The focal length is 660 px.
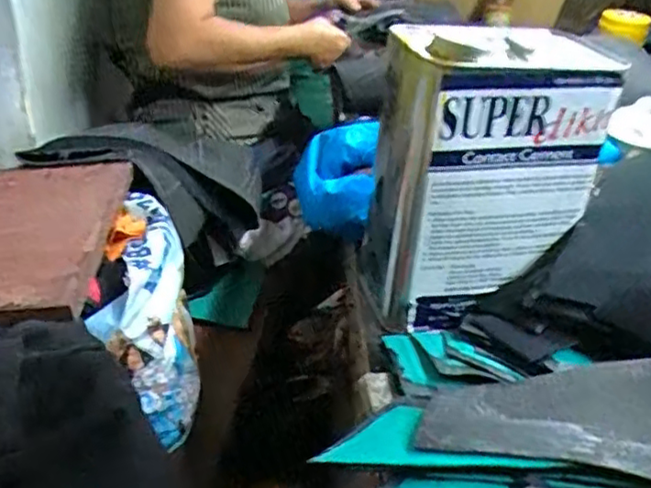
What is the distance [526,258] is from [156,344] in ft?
1.218

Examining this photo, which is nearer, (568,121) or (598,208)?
(568,121)

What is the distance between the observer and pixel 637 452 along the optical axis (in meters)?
0.362

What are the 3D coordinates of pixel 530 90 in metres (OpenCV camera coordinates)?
(0.144, -0.108, 0.464)

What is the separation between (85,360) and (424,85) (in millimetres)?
346

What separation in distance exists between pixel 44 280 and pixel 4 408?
0.135m

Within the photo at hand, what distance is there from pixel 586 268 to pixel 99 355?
394 mm

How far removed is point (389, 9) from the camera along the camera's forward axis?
47.44 inches

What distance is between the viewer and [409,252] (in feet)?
1.698

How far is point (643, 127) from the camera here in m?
0.711

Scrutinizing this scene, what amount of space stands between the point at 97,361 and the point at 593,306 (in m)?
0.389

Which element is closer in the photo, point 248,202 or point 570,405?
point 570,405

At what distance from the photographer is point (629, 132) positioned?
723 millimetres

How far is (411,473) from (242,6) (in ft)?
3.440

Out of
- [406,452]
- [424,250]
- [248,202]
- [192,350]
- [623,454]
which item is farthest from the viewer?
[248,202]

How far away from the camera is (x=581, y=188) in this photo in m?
0.518

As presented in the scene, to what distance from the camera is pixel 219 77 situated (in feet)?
3.708

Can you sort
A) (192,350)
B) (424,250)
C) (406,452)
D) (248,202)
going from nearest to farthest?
(406,452) < (424,250) < (192,350) < (248,202)

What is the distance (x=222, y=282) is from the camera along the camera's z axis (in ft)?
3.176

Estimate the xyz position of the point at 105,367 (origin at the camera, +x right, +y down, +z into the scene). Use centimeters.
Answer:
(-18.2, 10.2, 54.7)

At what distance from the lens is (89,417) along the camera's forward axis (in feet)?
1.715

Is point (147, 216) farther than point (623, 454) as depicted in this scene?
Yes

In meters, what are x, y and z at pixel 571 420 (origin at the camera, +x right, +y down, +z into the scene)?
(0.142, 0.102, 0.380)
